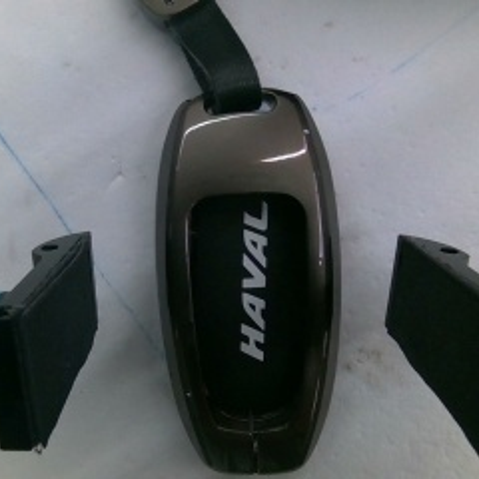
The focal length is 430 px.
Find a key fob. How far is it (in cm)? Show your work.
Pixel: (248, 244)
Edge pixels: (158, 281), (338, 281)
Size in pixels = 338 - 158 = 180 px
Actual size ~ 4.0 cm
Distance = focal length * actual size / size in pixels = 430 * 4.0 / 180 = 9.6 cm
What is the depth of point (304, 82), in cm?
11.1
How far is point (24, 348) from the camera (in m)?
0.07
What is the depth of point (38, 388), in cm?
6.9
